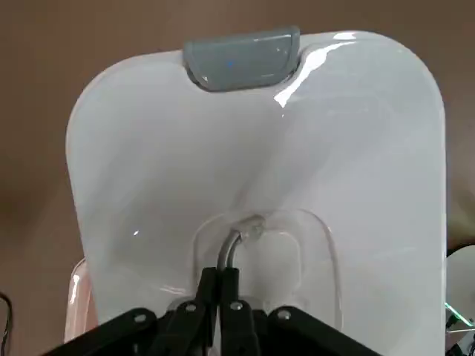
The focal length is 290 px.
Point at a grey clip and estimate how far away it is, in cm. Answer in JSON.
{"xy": [253, 59], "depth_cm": 15.6}
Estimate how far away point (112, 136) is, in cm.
16.0
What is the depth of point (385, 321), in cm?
18.9
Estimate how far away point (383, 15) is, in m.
0.411
